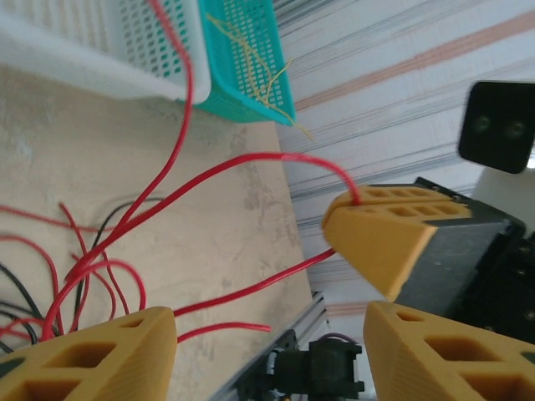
1. How far away along the pointing direction is the white basket at pixel 109,48 from the gripper fingertips?
~34.5 cm.
2. How far away along the pointing direction is the teal basket at pixel 231,100 from the gripper fingertips?
~38.9 cm.
3. What's the lateral misalignment of the teal basket at pixel 231,100 relative to the jaws?
Left 4.9 cm.
